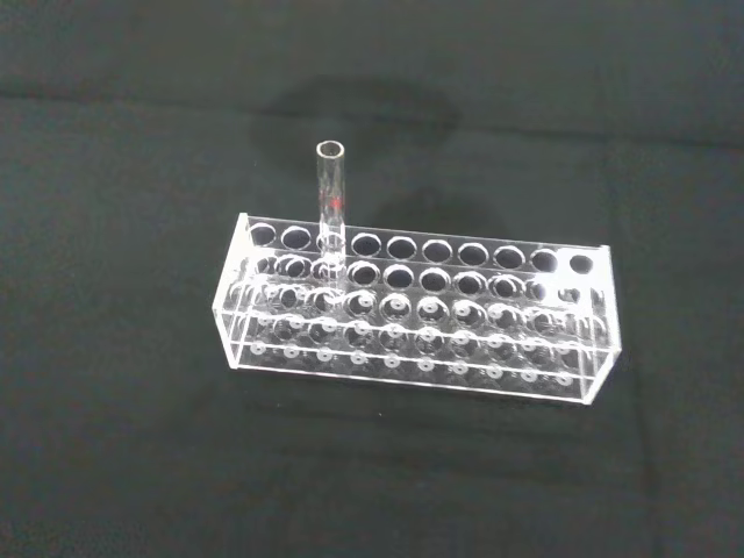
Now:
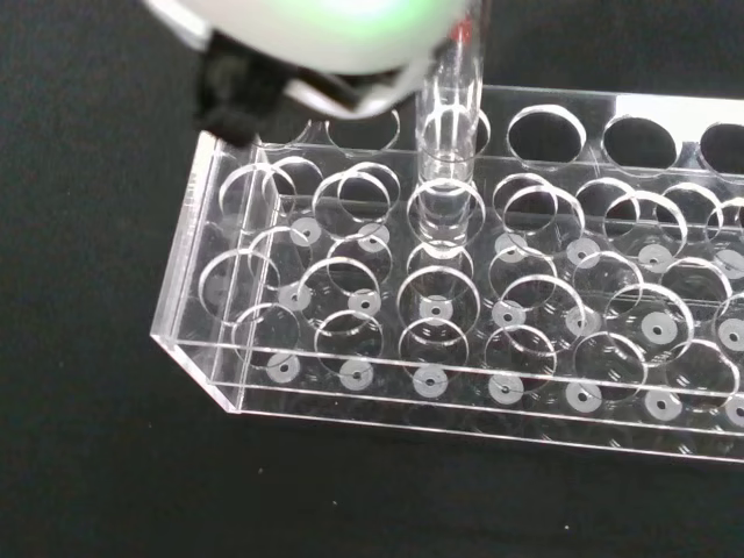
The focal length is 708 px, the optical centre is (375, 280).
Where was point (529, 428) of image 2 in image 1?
[368, 375]
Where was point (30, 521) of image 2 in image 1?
[138, 411]
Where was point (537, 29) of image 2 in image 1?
[389, 203]
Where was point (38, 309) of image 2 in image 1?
[142, 323]
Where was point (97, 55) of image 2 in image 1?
[171, 209]
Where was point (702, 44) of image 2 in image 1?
[466, 213]
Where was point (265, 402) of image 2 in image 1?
[250, 361]
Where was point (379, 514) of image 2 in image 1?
[298, 409]
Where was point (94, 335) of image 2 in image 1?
[169, 335]
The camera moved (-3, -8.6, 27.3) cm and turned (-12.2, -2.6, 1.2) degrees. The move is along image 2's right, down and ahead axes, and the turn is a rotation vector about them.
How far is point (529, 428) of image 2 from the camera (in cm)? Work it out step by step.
In image 1: (368, 375)
Lens distortion: small
Without the rotation = (368, 375) rotated by (12.2, 2.6, -1.2) degrees = (401, 223)
Parallax in y = 223 - 428 = -205 px
Pixels from centre = 223 - 280 = -57 px
Depth = (focal length × move down - pixels from centre × move ahead) / parallax = (708 × (-8.6) - (-57) × 27.3) / (-205) = (-6088.8 - (-1556.1)) / (-205) = -4532.7 / (-205) = 22.1 cm
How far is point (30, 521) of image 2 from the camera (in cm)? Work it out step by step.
In image 1: (138, 411)
Lens distortion: small
Without the rotation = (138, 411) rotated by (12.2, 2.6, -1.2) degrees = (178, 262)
Parallax in y = 262 - 521 = -259 px
Pixels from centre = 262 - 280 = -18 px
Depth = (focal length × move down - pixels from centre × move ahead) / parallax = (708 × (-8.6) - (-18) × 27.3) / (-259) = (-6088.8 - (-491.4)) / (-259) = -5597.4 / (-259) = 21.6 cm
